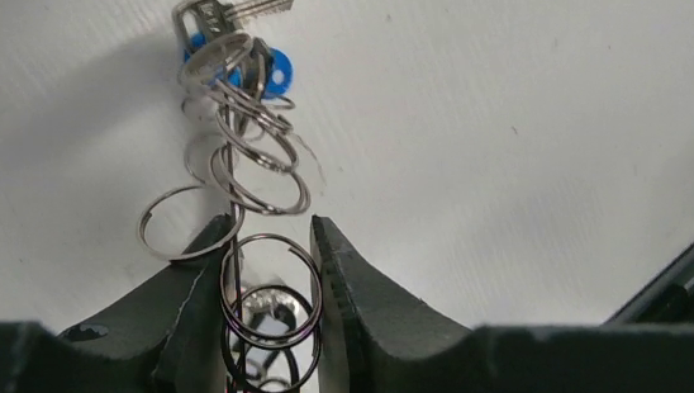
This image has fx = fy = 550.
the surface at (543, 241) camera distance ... 33.7 centimetres
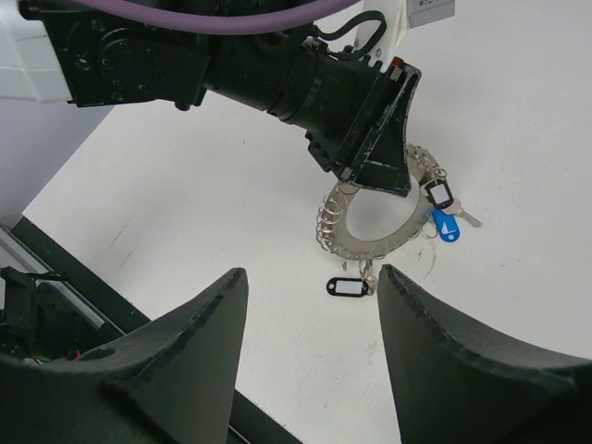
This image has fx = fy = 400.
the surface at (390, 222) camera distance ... 46.9 centimetres
